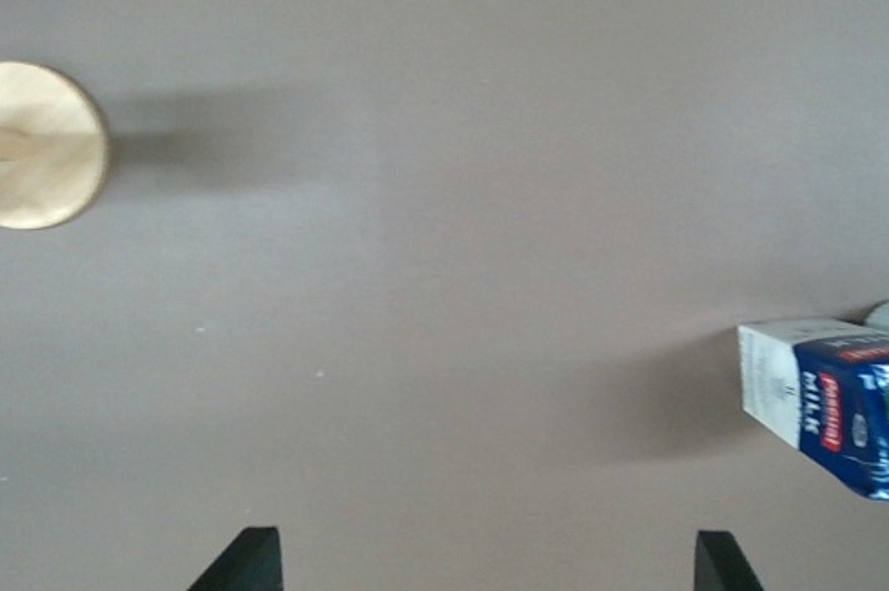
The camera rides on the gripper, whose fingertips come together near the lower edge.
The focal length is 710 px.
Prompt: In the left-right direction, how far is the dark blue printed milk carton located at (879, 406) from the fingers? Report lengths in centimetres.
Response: right: 19.4 centimetres

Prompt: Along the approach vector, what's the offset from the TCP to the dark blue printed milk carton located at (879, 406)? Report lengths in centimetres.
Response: about 20.7 centimetres

